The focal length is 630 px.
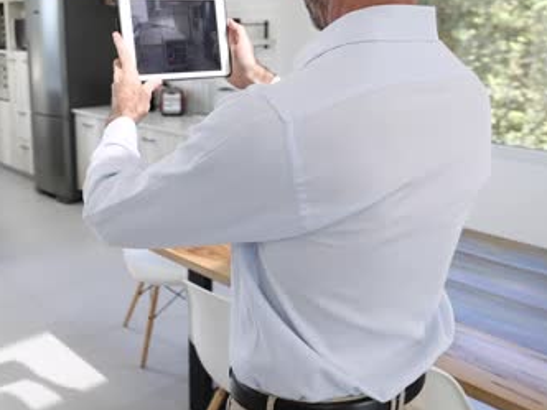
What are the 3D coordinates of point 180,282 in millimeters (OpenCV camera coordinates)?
(-397, 321, 2641)

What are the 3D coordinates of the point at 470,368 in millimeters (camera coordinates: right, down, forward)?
(428, 356, 1492)

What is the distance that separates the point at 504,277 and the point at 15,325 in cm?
229

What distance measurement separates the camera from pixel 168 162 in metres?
0.79

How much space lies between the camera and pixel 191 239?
0.83 m

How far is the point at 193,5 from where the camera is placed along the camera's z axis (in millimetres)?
1672

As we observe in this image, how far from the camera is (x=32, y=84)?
517 centimetres

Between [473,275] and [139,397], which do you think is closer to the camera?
[473,275]

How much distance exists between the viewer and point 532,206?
3322 mm

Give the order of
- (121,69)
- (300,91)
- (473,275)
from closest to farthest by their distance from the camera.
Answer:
1. (300,91)
2. (121,69)
3. (473,275)

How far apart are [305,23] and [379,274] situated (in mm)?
3249

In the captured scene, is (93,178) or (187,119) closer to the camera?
(93,178)

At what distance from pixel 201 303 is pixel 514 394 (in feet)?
2.64

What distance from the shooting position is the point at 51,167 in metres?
5.14

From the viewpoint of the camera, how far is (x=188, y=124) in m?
4.37

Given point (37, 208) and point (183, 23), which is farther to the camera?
point (37, 208)

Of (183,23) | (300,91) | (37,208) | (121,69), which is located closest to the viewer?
(300,91)

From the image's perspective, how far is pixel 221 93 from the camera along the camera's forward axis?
4509mm

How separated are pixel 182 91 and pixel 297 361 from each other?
13.3 ft

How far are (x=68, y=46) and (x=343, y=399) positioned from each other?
444 centimetres

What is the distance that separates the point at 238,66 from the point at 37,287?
2633 mm

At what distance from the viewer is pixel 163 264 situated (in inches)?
104

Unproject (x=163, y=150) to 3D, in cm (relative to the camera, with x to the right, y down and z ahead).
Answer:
(-77, -38, 431)
